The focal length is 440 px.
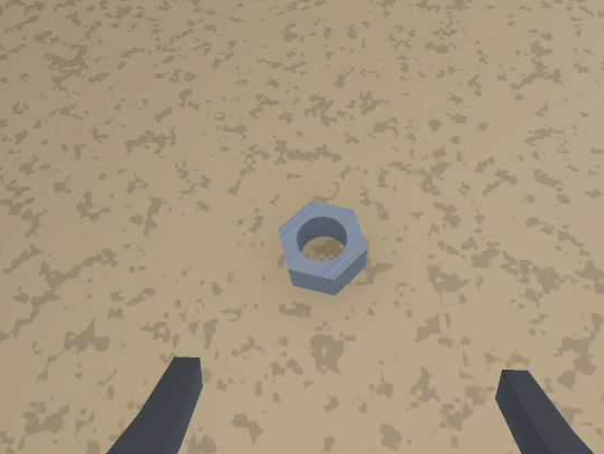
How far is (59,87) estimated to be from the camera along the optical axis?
0.310 meters

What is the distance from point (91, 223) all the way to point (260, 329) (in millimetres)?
119

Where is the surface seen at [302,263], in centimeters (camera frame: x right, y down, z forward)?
(0.0, 1.7, 20.3)

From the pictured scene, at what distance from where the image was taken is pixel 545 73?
275 mm

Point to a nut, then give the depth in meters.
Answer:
(318, 227), 0.223 meters

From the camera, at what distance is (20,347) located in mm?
218

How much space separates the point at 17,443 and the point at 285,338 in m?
0.126

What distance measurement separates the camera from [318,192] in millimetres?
247

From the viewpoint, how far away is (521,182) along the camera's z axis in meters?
0.238

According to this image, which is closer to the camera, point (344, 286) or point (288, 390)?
point (288, 390)

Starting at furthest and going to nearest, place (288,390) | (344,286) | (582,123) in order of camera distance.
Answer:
1. (582,123)
2. (344,286)
3. (288,390)

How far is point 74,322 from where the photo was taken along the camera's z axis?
0.222 m

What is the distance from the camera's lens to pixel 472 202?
234 mm

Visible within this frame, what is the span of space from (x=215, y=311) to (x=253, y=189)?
0.074 meters

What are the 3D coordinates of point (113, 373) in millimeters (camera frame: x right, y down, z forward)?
(-88, 69, 207)

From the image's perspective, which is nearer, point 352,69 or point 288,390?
point 288,390

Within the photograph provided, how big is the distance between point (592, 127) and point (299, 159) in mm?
172

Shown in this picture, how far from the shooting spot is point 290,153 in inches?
10.33
